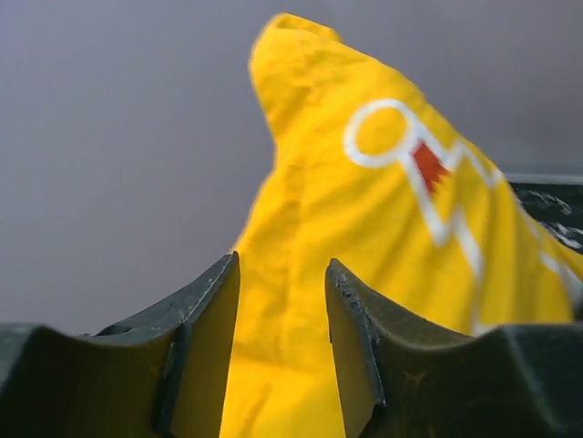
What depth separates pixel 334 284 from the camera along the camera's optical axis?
0.124m

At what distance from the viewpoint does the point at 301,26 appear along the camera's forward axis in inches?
10.47

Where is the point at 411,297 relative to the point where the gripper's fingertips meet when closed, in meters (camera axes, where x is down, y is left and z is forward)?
(0.018, -0.063, 0.022)

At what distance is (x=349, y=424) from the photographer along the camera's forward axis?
0.099 m

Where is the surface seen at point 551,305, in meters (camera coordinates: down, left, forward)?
(0.044, -0.140, 0.185)

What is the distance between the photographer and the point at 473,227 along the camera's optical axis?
0.182 meters

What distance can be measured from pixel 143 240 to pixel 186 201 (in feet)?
0.320

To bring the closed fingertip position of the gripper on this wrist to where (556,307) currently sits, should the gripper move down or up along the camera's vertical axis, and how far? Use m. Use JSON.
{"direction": "down", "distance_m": 0.027}

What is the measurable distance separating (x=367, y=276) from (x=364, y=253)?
0.51 inches

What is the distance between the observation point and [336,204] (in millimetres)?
206

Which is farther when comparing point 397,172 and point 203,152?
point 203,152

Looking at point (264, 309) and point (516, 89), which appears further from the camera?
point (516, 89)

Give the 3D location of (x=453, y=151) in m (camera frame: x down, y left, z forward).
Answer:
(-0.039, -0.094, 0.198)

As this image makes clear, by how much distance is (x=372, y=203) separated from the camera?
195 millimetres

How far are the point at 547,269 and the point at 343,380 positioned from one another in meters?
0.150

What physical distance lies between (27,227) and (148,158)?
19.2cm

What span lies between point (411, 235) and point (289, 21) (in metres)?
0.195

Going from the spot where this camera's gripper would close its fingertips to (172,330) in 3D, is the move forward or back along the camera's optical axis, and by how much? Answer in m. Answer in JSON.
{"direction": "back", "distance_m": 0.076}

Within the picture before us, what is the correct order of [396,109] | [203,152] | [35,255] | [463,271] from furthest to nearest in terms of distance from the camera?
[203,152] → [35,255] → [396,109] → [463,271]

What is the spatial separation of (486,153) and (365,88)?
2.310ft

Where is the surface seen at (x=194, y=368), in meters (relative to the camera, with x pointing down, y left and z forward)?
(0.034, 0.021, 0.082)

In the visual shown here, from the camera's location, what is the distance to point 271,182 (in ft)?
0.766

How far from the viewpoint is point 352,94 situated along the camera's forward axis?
0.222 metres

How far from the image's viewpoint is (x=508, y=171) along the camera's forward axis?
0.793 meters

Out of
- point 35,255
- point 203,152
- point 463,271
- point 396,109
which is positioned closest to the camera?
point 463,271

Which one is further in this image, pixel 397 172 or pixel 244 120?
pixel 244 120

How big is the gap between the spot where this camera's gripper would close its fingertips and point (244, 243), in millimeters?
75
